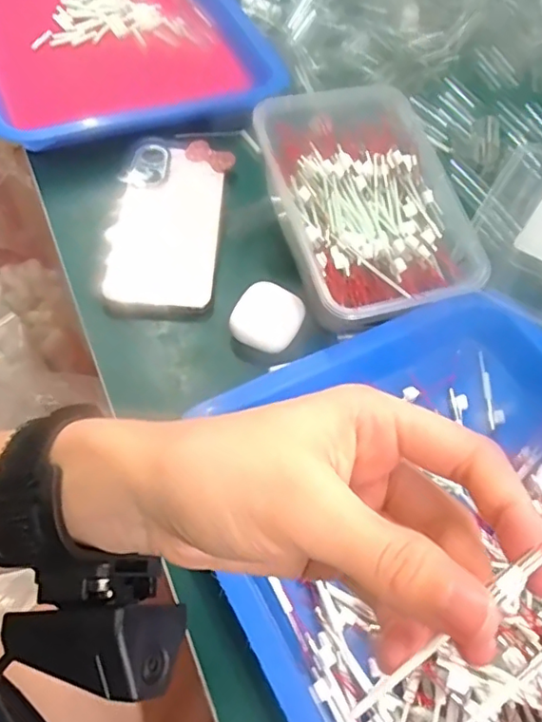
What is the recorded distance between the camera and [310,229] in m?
0.371

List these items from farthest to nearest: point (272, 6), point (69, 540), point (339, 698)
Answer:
point (272, 6) → point (339, 698) → point (69, 540)

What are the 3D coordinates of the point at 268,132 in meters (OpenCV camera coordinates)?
(-0.002, -0.151, 0.381)

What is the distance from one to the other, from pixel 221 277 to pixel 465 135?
0.280 metres

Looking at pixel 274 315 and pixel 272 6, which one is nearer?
pixel 274 315

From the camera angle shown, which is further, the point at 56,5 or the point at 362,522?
the point at 56,5

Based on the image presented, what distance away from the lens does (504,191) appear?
456mm

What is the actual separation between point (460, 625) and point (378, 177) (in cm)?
32.6

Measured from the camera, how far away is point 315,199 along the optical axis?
1.258 feet

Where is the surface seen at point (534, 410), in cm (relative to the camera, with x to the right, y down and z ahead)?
(17.5, 3.3, 38.2)

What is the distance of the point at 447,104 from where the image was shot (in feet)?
1.798

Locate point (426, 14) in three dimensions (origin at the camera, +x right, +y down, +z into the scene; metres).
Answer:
(0.162, -0.361, 0.601)

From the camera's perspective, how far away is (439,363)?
39.8 centimetres

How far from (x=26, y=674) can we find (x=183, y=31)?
0.603 meters

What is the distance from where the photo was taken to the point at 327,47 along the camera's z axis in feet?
1.805

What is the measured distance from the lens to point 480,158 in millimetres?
515

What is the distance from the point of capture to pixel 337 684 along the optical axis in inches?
11.05

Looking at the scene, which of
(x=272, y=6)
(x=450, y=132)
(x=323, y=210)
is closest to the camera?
(x=323, y=210)

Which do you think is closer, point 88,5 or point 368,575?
point 368,575

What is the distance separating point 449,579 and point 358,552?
0.077ft

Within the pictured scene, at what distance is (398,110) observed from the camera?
410mm

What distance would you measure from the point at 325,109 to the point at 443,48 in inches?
10.95

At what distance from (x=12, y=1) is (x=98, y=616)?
2.032ft
